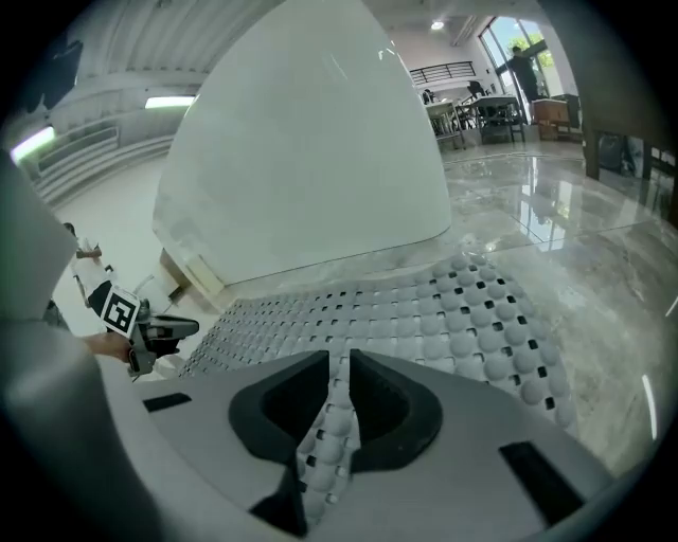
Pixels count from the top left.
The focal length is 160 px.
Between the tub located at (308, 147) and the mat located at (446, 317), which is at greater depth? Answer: The tub.
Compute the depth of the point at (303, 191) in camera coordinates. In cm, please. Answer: 29.7 centimetres.
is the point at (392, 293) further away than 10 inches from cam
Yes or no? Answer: No.
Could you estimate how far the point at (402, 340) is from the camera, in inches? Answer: 6.3 inches.
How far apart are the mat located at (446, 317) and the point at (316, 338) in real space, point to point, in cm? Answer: 16.7 centimetres.
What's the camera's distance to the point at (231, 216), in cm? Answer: 38.9 centimetres.
